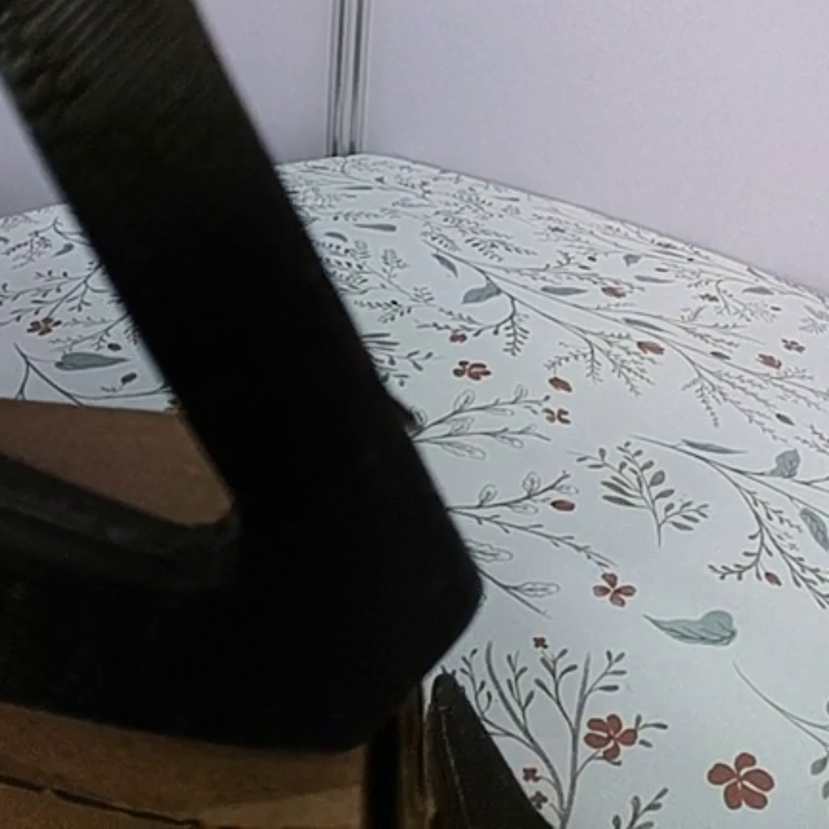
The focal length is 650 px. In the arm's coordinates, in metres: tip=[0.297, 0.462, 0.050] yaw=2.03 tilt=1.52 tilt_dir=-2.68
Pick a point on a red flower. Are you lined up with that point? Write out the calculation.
Red flower: at (747, 785)
Where the gripper would land if lowered vertically: (356, 809)
Gap right in the picture ≈ 0.091 m
Gap up in the picture ≈ -0.006 m (as if seen from straight overhead; perspective puts the point's pixel above the landing spot)
Picture right, in the arm's axes = (cos(yaw), sin(yaw)) = (cos(2.03), sin(2.03)) = (-0.443, 0.896)
Picture up, in the arm's axes = (-sin(yaw), cos(yaw)) = (-0.896, -0.443)
Move = gap right · picture right + gap up · picture up = 0.091 · (-0.443, 0.896) + (-0.006) · (-0.896, -0.443) = (-0.035, 0.084) m
New position = tip + move = (0.297, 0.462) + (-0.035, 0.084) = (0.262, 0.546) m
Distance to move = √((-0.035)² + 0.084²) = 0.091 m
Lined up (within 0.02 m)? 0.091 ≥ 0.02, so no
